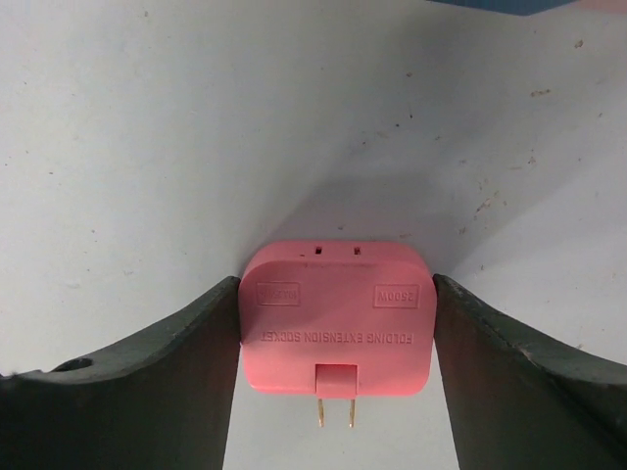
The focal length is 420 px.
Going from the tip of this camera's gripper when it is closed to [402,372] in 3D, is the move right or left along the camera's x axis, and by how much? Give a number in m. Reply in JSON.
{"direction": "right", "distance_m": 0.021}

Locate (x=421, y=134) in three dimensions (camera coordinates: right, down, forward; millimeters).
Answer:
(35, -33, 135)

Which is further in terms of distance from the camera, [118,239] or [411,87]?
[118,239]

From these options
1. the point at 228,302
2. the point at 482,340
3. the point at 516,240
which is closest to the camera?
the point at 482,340

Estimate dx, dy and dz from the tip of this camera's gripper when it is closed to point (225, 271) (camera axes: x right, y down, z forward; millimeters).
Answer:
(-40, -5, 4)

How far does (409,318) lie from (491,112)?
2.80 inches

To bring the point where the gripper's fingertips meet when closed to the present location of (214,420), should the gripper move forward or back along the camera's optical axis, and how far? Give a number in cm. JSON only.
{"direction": "back", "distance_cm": 3.9}

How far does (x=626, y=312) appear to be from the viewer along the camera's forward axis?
15.5 centimetres

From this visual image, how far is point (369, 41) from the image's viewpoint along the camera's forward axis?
12.6 centimetres

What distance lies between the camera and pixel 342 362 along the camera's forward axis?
13.7cm

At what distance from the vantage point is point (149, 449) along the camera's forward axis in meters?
0.074

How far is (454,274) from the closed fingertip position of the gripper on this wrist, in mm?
43

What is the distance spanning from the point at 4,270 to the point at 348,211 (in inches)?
4.89

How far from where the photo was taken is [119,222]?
148 mm

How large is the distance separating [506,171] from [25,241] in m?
0.167

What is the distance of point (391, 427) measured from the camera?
176 millimetres

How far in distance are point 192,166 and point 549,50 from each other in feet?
0.388

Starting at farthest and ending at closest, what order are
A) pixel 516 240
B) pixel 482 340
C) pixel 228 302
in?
pixel 516 240 → pixel 228 302 → pixel 482 340

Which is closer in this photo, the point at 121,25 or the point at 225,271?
the point at 121,25

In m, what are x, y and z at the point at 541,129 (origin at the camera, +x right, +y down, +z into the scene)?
(0.075, -0.034, 0.133)

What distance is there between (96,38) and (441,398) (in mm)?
177

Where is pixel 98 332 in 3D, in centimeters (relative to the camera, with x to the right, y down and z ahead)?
(-8.1, 3.7, 16.3)

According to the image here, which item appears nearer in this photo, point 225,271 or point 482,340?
point 482,340

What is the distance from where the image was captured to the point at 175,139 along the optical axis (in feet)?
0.452

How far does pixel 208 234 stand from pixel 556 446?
0.118m

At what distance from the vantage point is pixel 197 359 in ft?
0.319

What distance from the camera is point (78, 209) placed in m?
0.147
